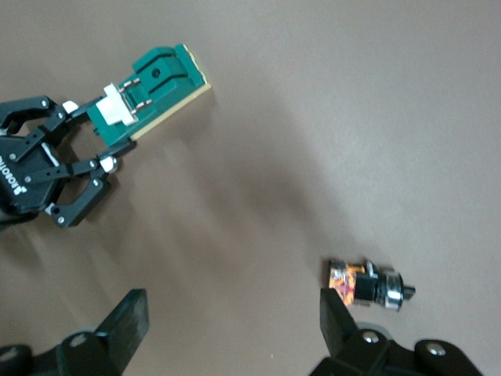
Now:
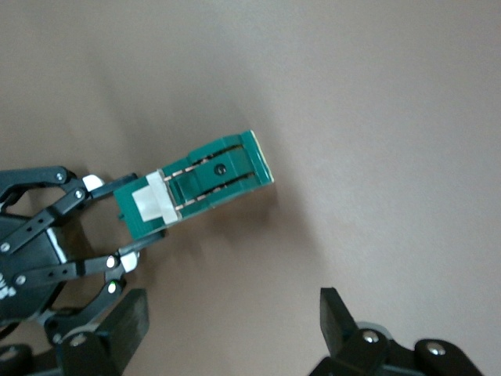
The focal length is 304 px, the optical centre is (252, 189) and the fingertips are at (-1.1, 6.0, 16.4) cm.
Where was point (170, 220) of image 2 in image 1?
[128, 122]
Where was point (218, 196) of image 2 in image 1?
[161, 98]
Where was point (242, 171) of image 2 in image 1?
[174, 72]
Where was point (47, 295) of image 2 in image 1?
[48, 189]
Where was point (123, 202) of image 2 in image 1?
[94, 117]
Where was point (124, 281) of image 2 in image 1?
[108, 182]
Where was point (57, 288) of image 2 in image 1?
[57, 188]
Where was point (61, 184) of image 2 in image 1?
[46, 110]
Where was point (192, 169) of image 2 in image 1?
[139, 80]
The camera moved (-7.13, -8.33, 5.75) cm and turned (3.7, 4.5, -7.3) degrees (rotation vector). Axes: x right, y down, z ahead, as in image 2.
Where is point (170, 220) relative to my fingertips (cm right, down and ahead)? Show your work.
Match in image 1: (128, 122)
Lens distortion: small
With the camera's turn undone = (128, 122) rotated by (-3.7, -4.5, 7.3) degrees = (110, 123)
Disparity in y = 123 - 220 = -97 px
Pixels from centre = 123 - 189 = -66 px
Depth = (focal length · move down - pixels from centre · move ahead) / disparity = (304 · (-8.33) - (-66) · 5.75) / (-97) = (-2532.32 - (-379.5)) / (-97) = -2152.82 / (-97) = 22.2 cm
Right of the camera = (x - centre x) · depth / focal length = (170 - 252) · 22.2 / 304 = -6.0 cm
Down from the camera = (y - centre y) · depth / focal length = (220 - 189) · 22.2 / 304 = 2.3 cm
From the fingertips = (right, down, depth) - fingertips = (-6.0, 2.3, 22.2) - (-1.1, 6.0, 16.4) = (-4.9, -3.7, 5.8) cm
Would the fingertips close on that exact spot? no
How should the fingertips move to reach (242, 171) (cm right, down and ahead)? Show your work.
Match in image 1: (174, 72)
Lens distortion: small
With the camera's turn undone = (174, 72) rotated by (-3.7, -4.5, 7.3) degrees = (165, 81)
Disparity in y = 81 - 171 = -90 px
Pixels from centre = 81 - 189 = -108 px
Depth = (focal length · move down - pixels from centre · move ahead) / disparity = (304 · (-8.33) - (-108) · 5.75) / (-90) = (-2532.32 - (-621)) / (-90) = -1911.32 / (-90) = 21.2 cm
Right of the camera = (x - centre x) · depth / focal length = (242 - 252) · 21.2 / 304 = -0.7 cm
Down from the camera = (y - centre y) · depth / focal length = (171 - 189) · 21.2 / 304 = -1.3 cm
From the fingertips = (right, down, depth) - fingertips = (-0.7, -1.3, 21.2) - (-1.1, 6.0, 16.4) = (0.4, -7.3, 4.8) cm
Would the fingertips close on that exact spot? no
